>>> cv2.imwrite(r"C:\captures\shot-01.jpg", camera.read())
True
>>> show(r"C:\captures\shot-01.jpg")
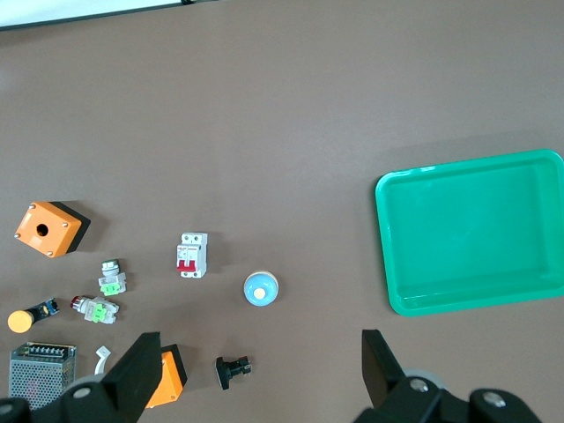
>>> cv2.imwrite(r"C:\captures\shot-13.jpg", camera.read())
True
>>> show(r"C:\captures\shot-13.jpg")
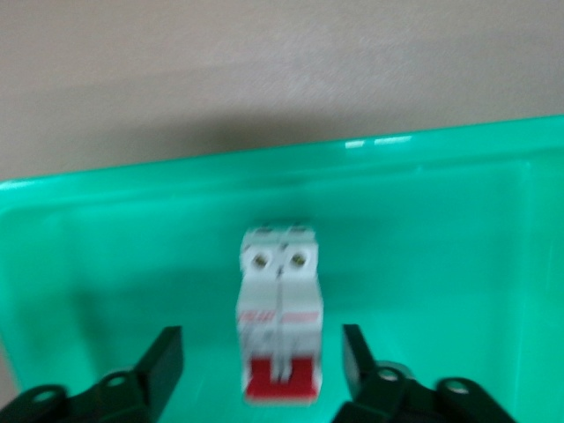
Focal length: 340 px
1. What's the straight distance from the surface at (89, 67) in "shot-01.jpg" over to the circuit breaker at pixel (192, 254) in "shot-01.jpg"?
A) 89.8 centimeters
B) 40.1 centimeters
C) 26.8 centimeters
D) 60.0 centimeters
B) 40.1 centimeters
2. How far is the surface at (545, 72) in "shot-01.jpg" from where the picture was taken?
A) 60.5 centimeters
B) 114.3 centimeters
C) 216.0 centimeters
A) 60.5 centimeters
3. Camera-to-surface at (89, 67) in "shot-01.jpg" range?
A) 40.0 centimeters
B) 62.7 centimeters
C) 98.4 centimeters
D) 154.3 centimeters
B) 62.7 centimeters
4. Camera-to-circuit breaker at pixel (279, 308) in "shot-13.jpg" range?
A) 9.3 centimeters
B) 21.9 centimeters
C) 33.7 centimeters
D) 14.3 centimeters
D) 14.3 centimeters
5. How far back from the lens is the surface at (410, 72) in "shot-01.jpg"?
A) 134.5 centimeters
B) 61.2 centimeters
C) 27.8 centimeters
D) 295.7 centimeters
B) 61.2 centimeters
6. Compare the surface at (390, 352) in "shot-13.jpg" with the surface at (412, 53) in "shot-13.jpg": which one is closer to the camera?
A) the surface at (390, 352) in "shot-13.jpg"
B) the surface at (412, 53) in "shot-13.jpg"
B) the surface at (412, 53) in "shot-13.jpg"
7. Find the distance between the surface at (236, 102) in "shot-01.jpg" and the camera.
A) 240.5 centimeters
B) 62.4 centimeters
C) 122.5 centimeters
B) 62.4 centimeters
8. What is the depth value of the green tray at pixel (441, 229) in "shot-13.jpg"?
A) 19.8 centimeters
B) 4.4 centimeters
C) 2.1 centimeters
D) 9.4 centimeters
A) 19.8 centimeters
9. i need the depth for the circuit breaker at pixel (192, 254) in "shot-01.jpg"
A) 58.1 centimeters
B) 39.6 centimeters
A) 58.1 centimeters
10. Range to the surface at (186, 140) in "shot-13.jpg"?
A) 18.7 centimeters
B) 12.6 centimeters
A) 18.7 centimeters
